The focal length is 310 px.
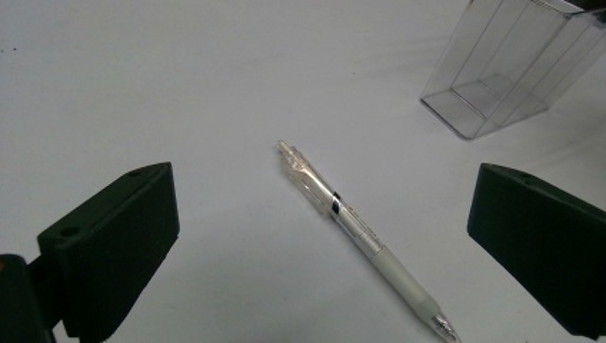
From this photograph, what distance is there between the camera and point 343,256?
172mm

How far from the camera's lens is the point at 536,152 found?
0.254 m

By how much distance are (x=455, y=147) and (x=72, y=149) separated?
26.7cm

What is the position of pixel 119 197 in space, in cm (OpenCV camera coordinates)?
(-4.1, 0.6, 6.9)

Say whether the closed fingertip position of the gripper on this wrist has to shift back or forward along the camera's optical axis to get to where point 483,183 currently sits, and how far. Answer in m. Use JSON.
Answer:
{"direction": "back", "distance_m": 0.021}

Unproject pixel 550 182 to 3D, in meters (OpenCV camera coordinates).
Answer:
(0.188, 0.008, 0.233)

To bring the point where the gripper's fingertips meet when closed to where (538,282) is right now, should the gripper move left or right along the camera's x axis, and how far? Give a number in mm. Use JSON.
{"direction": "right", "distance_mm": 48}

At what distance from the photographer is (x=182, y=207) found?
176mm

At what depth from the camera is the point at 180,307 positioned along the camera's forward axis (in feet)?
0.472

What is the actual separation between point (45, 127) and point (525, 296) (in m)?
0.307

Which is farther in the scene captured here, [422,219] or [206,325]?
[422,219]

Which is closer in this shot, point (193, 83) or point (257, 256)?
point (257, 256)

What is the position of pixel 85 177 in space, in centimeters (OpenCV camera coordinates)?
(-12.7, 0.4, 17.9)

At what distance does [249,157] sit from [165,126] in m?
0.064

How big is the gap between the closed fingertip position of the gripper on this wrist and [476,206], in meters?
0.047

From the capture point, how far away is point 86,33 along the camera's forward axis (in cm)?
26.7

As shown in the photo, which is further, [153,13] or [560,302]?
[153,13]

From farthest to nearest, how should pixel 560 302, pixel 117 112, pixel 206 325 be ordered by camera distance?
pixel 117 112
pixel 206 325
pixel 560 302

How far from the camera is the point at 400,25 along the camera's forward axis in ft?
1.204

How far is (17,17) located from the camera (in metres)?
0.266

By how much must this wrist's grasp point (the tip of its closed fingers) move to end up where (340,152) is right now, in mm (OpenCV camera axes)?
(17, -16, 110)

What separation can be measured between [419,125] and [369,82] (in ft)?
0.205

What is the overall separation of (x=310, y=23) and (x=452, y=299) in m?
0.296

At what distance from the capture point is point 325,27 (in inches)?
13.19

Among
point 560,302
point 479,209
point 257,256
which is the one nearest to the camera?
point 560,302

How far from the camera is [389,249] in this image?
179 mm

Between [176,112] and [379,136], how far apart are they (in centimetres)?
15.2
